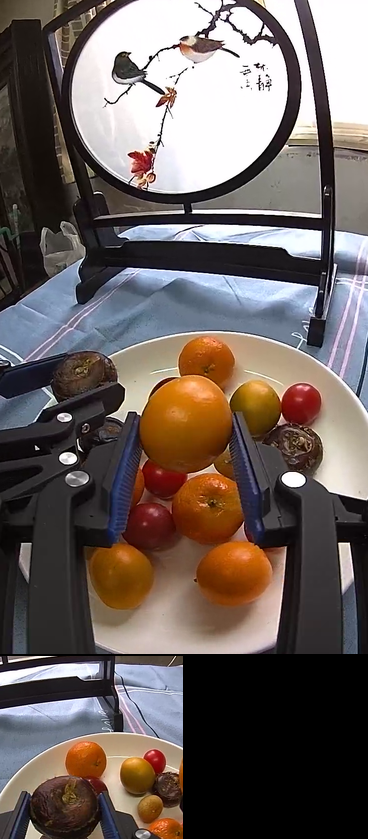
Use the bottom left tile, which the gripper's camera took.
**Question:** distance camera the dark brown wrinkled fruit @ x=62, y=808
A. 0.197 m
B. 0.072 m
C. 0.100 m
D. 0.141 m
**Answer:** C. 0.100 m

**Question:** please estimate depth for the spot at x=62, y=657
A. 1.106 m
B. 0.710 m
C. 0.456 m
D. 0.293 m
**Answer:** D. 0.293 m

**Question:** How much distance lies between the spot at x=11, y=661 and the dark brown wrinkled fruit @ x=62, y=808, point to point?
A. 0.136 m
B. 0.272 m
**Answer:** B. 0.272 m

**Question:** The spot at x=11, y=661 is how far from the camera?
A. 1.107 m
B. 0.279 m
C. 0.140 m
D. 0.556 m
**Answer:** B. 0.279 m

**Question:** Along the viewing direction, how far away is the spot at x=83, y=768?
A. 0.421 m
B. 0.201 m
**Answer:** B. 0.201 m

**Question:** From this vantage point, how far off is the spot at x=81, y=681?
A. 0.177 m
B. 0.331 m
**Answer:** B. 0.331 m

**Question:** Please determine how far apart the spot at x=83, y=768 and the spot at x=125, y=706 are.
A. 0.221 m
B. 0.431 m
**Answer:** A. 0.221 m

